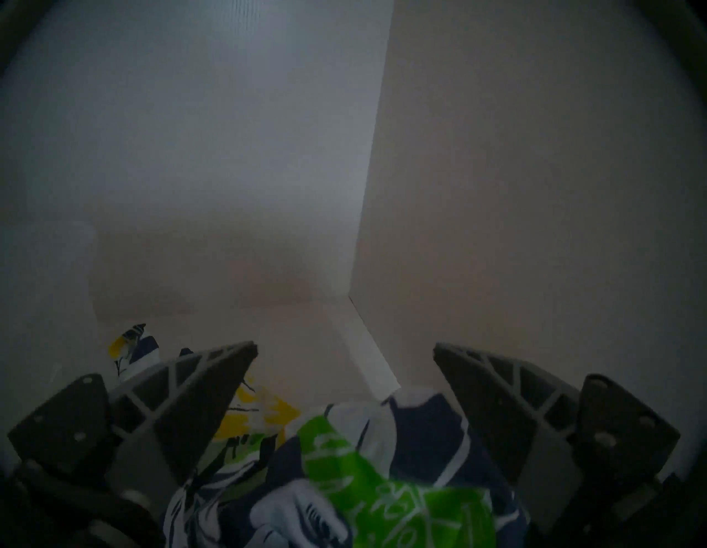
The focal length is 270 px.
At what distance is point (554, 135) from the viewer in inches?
6.01

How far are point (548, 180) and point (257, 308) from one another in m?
0.433

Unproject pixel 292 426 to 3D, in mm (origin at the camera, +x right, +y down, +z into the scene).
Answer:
(-32, 87, 143)

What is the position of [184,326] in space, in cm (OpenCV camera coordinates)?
(-25.6, 8.7, 39.4)

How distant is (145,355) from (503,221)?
1.139ft

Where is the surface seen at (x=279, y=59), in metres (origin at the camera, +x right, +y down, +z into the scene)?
(-0.080, -0.240, 0.275)

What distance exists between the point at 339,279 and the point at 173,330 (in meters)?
0.280

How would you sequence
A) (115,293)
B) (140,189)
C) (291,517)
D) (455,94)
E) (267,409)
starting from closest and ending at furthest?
(291,517), (455,94), (267,409), (140,189), (115,293)

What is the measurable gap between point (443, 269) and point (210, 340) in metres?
0.338

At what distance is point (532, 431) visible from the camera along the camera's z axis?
5.7 cm

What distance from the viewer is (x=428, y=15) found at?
0.229 m

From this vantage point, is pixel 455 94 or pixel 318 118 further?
pixel 318 118

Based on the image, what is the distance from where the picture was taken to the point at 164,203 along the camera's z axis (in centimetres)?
31.8

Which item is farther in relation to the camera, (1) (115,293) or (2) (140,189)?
(1) (115,293)

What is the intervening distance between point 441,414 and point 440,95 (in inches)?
10.60

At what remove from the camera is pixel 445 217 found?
0.259m

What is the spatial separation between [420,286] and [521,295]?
126mm

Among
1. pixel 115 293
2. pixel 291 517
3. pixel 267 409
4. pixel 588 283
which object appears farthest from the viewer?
pixel 115 293

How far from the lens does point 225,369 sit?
8.6 cm

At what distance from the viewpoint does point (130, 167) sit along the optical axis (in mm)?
279

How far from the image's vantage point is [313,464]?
127mm

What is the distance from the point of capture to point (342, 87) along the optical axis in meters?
0.315
